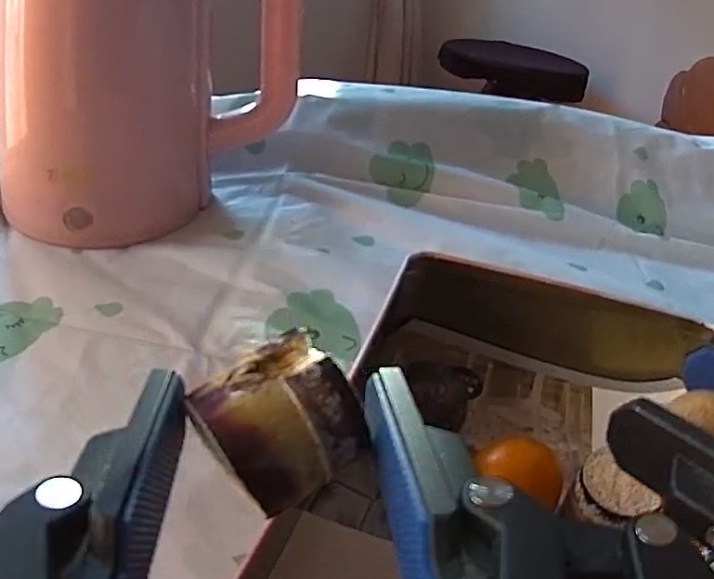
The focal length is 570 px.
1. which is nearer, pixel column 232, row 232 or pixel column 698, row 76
pixel column 232, row 232
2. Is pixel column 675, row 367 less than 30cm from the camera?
yep
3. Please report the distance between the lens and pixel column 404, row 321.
about 26.1cm
